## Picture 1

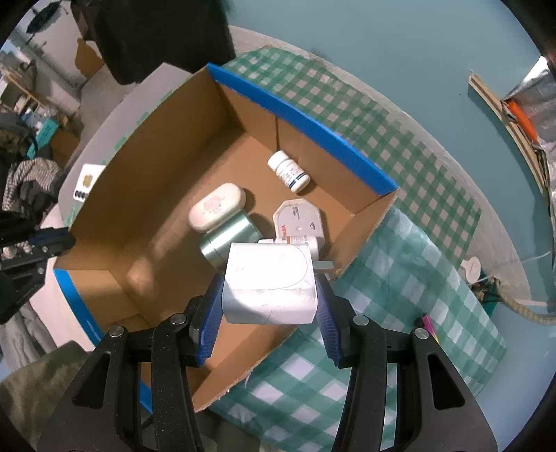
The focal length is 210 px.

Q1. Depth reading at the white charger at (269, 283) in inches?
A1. approx. 4.5 in

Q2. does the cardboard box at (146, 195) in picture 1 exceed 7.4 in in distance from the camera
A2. yes

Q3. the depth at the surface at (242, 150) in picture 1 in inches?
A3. approx. 10.9 in

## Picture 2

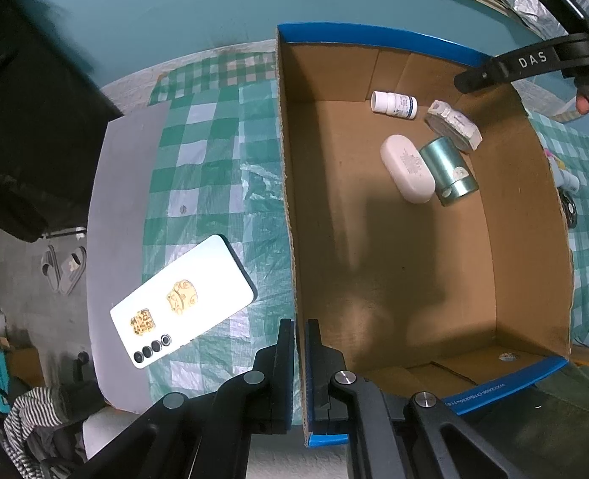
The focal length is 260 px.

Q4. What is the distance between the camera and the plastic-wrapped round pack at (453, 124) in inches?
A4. approx. 8.6 in

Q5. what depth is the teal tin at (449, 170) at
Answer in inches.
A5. approx. 8.5 in

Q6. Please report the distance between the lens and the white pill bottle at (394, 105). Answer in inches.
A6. approx. 9.8 in

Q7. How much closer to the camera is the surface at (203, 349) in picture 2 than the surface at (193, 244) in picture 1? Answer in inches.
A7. 1.4 in

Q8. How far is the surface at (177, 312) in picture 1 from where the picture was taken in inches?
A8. approx. 9.8 in

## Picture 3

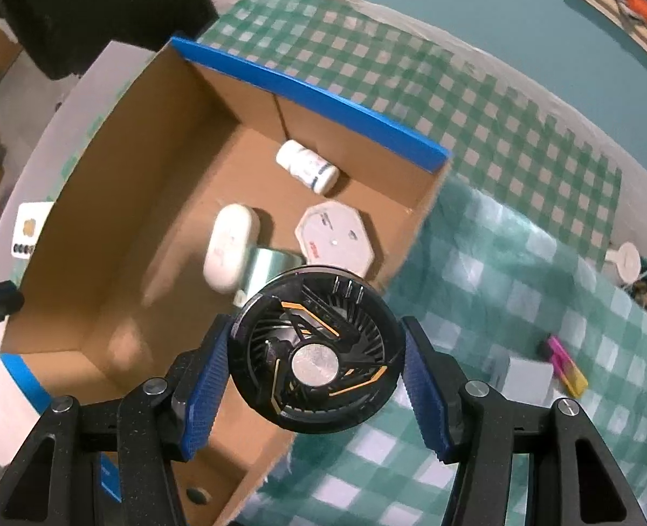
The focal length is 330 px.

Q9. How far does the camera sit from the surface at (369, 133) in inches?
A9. approx. 7.6 in

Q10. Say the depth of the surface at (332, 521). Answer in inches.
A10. approx. 9.8 in

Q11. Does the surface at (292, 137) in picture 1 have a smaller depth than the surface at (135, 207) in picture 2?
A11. yes

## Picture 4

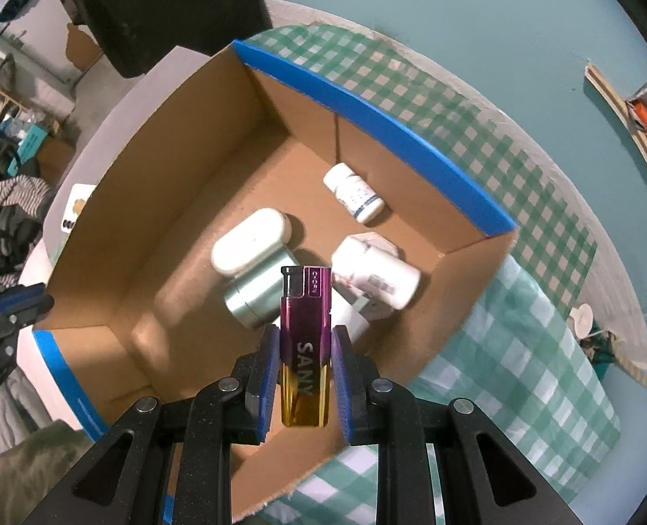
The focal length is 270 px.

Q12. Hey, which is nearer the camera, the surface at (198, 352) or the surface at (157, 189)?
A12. the surface at (157, 189)

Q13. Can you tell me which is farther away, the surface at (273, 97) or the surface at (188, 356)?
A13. the surface at (188, 356)

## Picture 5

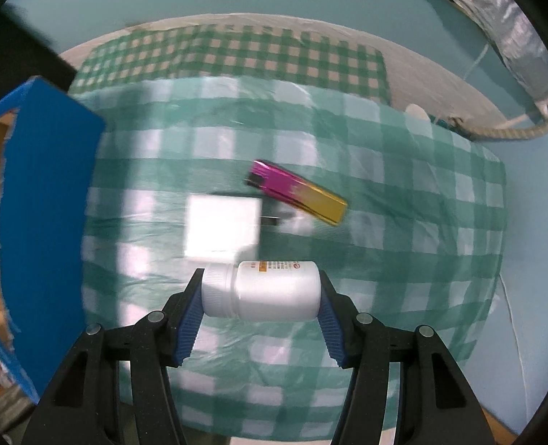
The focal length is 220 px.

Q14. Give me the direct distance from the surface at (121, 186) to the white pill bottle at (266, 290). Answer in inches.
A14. approx. 6.7 in

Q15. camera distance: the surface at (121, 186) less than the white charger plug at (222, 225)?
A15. no

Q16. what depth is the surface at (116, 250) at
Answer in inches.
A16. approx. 6.8 in

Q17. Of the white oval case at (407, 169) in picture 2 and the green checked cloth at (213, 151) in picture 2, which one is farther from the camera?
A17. the green checked cloth

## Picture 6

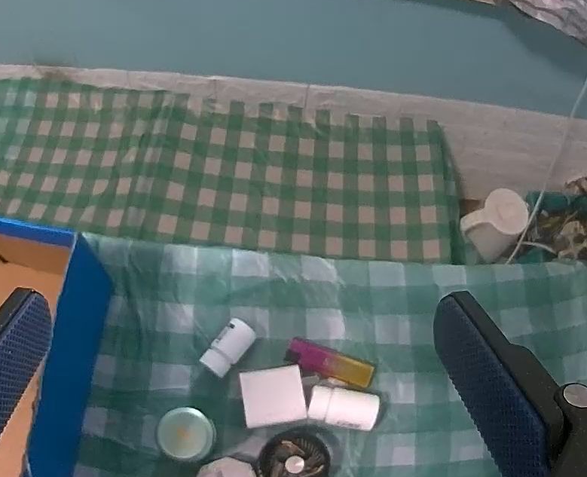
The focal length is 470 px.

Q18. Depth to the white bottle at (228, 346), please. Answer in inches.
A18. approx. 15.4 in

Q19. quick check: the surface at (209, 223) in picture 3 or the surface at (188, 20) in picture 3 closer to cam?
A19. the surface at (209, 223) in picture 3

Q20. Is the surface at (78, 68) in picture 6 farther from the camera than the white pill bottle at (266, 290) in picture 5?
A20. yes

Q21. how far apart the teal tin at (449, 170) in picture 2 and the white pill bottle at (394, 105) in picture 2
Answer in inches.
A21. approx. 3.8 in

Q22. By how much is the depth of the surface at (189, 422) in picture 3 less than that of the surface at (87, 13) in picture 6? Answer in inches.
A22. 27.6 in

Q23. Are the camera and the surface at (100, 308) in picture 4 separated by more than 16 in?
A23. no

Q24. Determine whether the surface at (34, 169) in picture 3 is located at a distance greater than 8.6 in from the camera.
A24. yes

